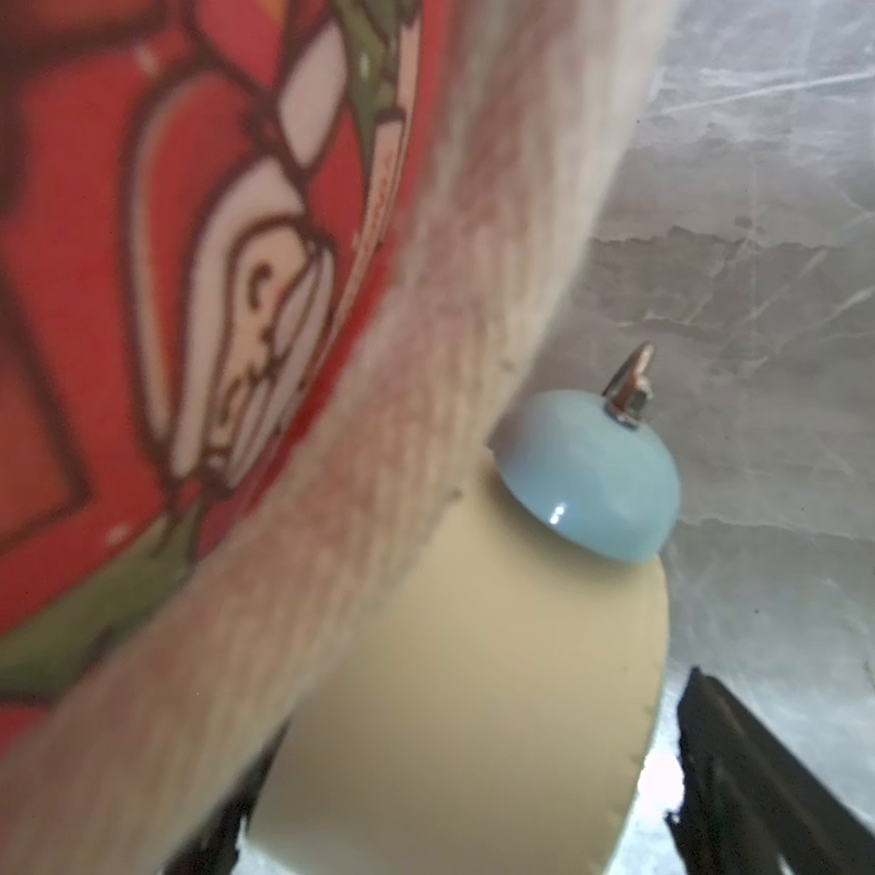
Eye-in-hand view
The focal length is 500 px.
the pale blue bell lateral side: right
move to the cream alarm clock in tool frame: 0.3 centimetres to the right, 2.5 centimetres up, 1.3 centimetres back
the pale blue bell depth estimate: 7.9 centimetres
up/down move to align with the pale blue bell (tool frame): 4.5 centimetres up
